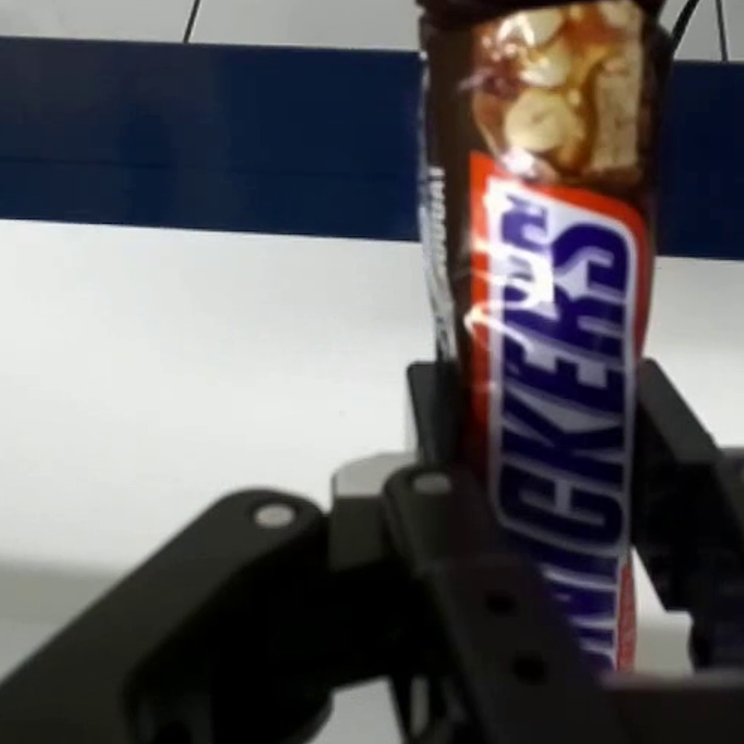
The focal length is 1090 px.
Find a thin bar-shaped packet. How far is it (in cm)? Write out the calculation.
Location: (549, 56)
Edges: (434, 309), (647, 313)
Apparent size = sqrt((647 - 434)^2 + (313 - 309)^2) = 213 px
True size ≈ 2.8 cm
Depth = focal length * true size / apparent size = 1090 * 2.8 / 213 = 14.3 cm
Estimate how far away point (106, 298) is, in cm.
31.5
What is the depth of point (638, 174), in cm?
13.6
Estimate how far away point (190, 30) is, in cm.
85.6
